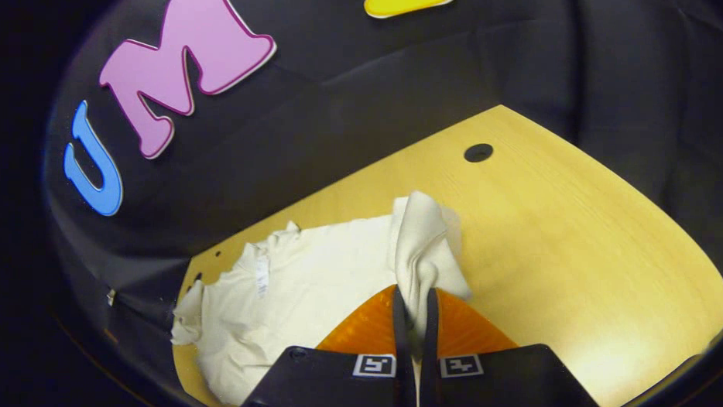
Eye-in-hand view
<question>Estimate the true distance between the point at (496, 104) and the worktop at (568, 244).</question>
<answer>approx. 421 millimeters</answer>
<question>What's farther from the viewpoint: the sleeve at (421, 244) or the worktop at (568, 244)?</question>
<answer>the worktop</answer>
<question>How far is the point at (265, 204) from where the picture was taken?</question>
<answer>approx. 563 millimeters</answer>
